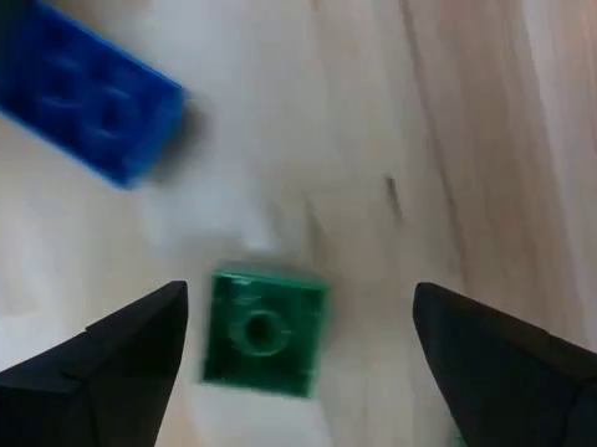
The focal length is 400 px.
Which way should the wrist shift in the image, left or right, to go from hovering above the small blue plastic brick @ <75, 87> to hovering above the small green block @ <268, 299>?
Right.
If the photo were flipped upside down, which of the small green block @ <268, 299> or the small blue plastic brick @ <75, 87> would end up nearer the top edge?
The small green block.
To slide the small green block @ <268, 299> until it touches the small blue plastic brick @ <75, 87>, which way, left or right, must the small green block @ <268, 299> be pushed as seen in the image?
Left.
